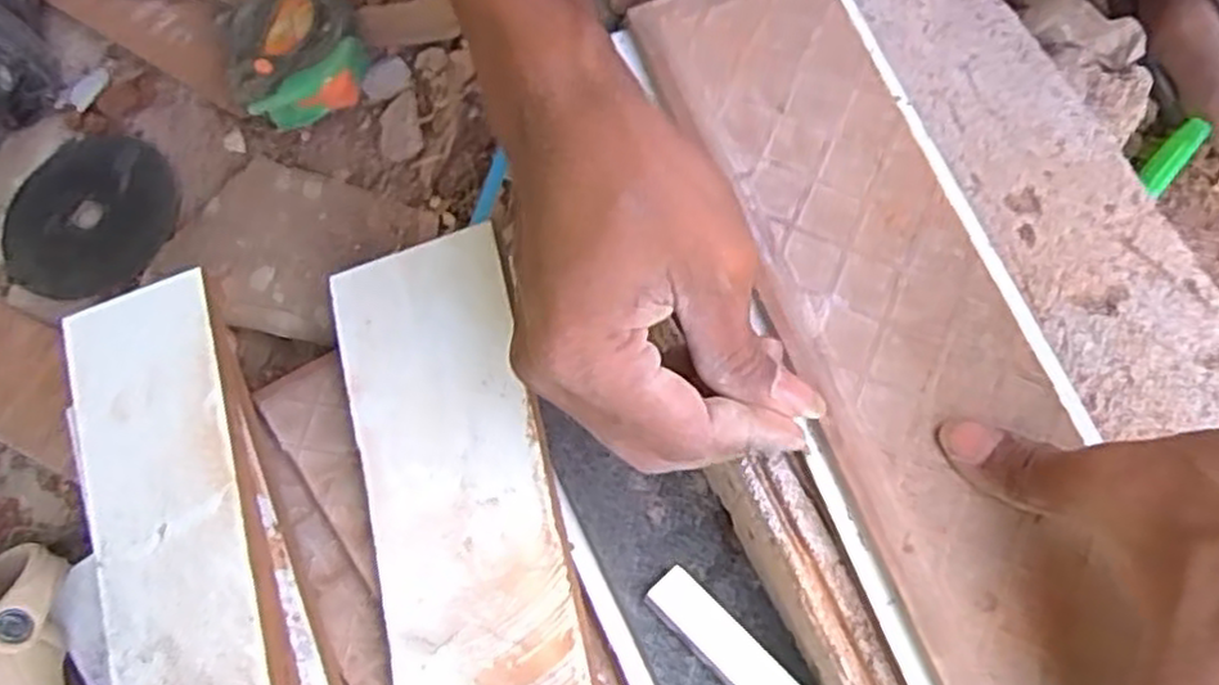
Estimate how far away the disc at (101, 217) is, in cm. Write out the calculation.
Opposite edges: (4, 218), (178, 217)
Actual span ≈ 9.3 cm
Span in the image = sqrt((178 - 4)^2 + (218 - 217)^2) = 174 px
Focal length ≈ 860 px
Depth = focal length * actual span / span in the image = 860 * 9.3 / 174 = 46.0 cm
